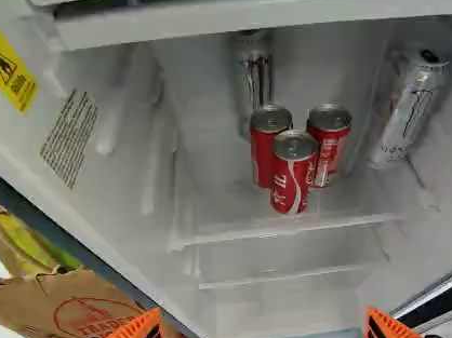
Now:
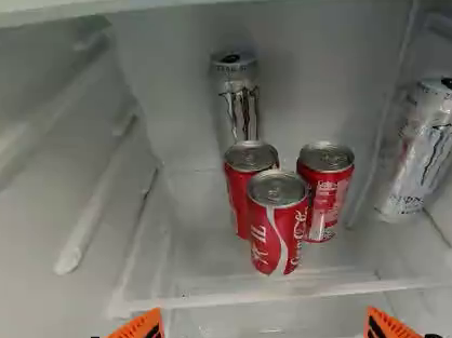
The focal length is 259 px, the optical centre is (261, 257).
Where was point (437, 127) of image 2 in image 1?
[415, 92]
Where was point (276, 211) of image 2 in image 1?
[295, 163]
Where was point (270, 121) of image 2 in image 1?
[279, 83]
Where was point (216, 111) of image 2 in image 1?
[234, 77]
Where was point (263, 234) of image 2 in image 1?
[284, 182]
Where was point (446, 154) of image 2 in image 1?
[421, 113]
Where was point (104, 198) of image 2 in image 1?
[156, 157]
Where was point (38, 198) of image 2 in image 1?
[128, 159]
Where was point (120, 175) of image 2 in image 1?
[161, 137]
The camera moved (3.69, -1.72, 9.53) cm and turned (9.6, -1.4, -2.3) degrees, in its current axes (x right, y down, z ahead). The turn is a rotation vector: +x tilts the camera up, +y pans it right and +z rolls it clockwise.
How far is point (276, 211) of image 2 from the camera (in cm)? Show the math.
Same point in image 1: (295, 163)
Lens distortion: small
Without the rotation = (295, 163) rotated by (-9.6, 1.4, 2.3) degrees = (303, 211)
Shift in x = 303 - 276 = 27 px
Pixels from centre = 303 - 261 = 42 px
Depth = (focal length * move right - pixels from centre * move ahead) / shift = (259 * 3.69 - 42 * 9.53) / 27 = (955.71 - 400.26) / 27 = 555.45 / 27 = 20.6 cm
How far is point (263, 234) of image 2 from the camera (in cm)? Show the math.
Same point in image 1: (284, 182)
Lens distortion: small
Without the rotation = (284, 182) rotated by (-9.6, 1.4, 2.3) degrees = (292, 228)
Shift in x = 292 - 263 = 29 px
Pixels from centre = 292 - 261 = 31 px
Depth = (focal length * move right - pixels from centre * move ahead) / shift = (259 * 3.69 - 31 * 9.53) / 29 = (955.71 - 295.43) / 29 = 660.28 / 29 = 22.8 cm
